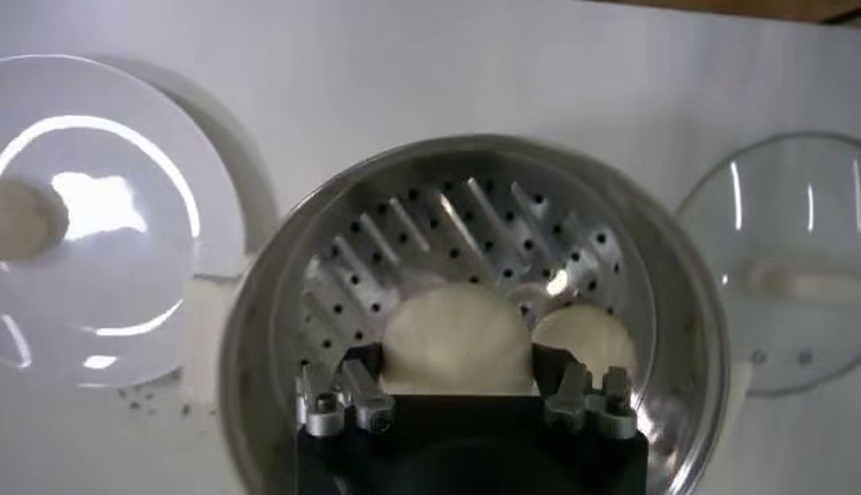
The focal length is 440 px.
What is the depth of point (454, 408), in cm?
15.8
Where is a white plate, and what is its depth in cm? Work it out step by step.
Position in the image: (100, 140)
Endpoints: (122, 73), (122, 385)
Span in pixels = 385 - 73 = 312 px
Physical span: about 31.4 cm
Depth = focal length * physical span / span in pixels = 440 * 31.4 / 312 = 44.3 cm
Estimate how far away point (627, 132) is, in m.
0.44
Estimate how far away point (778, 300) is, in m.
0.48
